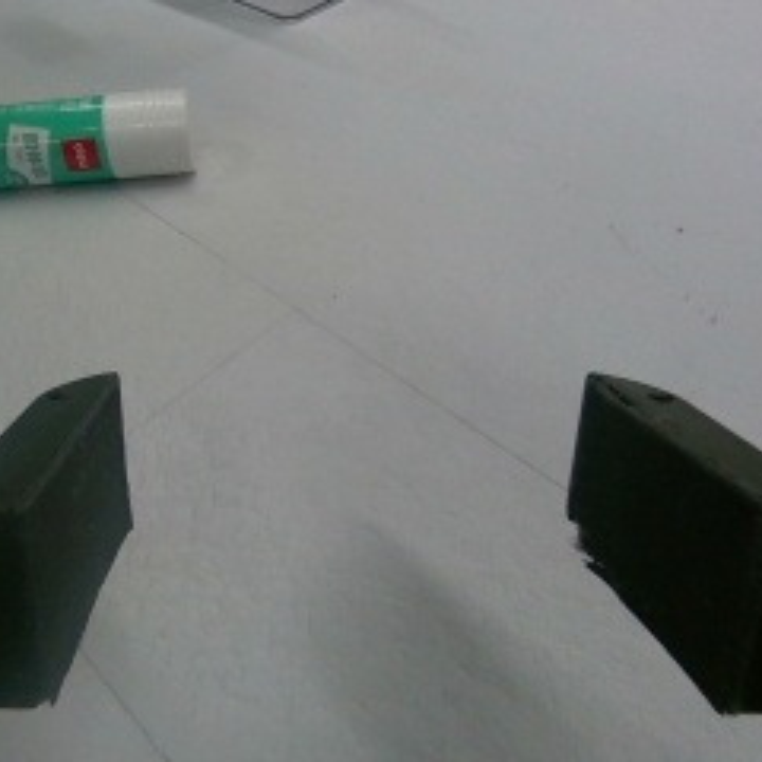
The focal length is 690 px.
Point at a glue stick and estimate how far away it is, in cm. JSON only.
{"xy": [90, 138], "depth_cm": 20.6}
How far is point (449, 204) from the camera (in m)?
0.209
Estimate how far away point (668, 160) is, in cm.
21.8
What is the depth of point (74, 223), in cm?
21.2
